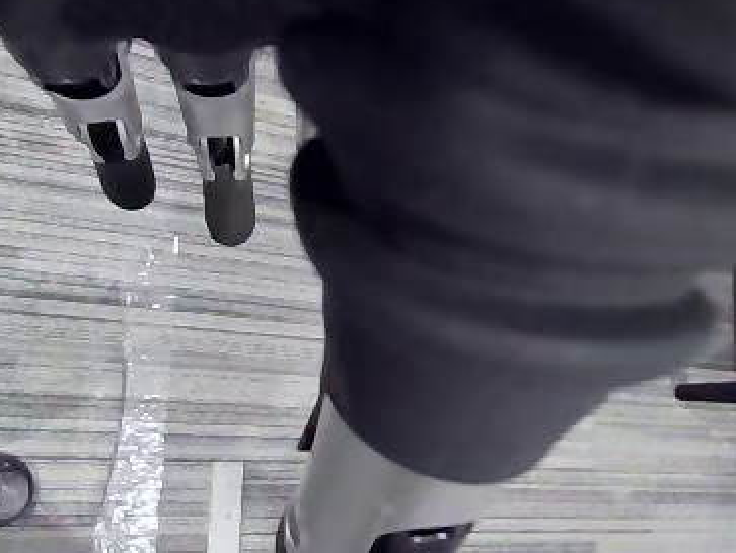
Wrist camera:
Between the spot at (211, 274) and the spot at (384, 302), which is at greater depth? Tell me briefly. The more distant is the spot at (211, 274).
Between the spot at (187, 84) and the spot at (29, 110), which is at greater depth? Tell me briefly. The more distant is the spot at (29, 110).
If I'm looking through this camera, how far away is the spot at (238, 539), in cm? Tell me briefly. About 59 centimetres from the camera.
How long would a straight line from the spot at (191, 440) to the spot at (29, 110) be, in cm? Tell me briefly. Approximately 34 centimetres.
Distance of the spot at (191, 440) from the lens, in cm? Tell me briefly. The spot at (191, 440) sits about 57 centimetres away.
In the actual world, the spot at (384, 302) is how far from the spot at (238, 539), in cm? Tell me briefly. Looks like 60 centimetres.
the depth at the spot at (301, 325), in cm? Tell me briefly. I'd estimate 63 centimetres.
